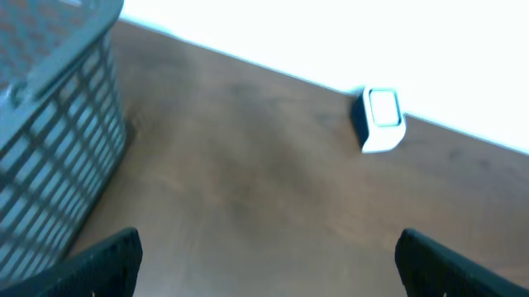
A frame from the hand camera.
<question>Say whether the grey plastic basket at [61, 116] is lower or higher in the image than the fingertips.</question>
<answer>higher</answer>
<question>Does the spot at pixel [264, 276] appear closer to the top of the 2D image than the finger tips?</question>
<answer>no</answer>
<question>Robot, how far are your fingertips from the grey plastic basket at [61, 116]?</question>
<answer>24.7 cm</answer>
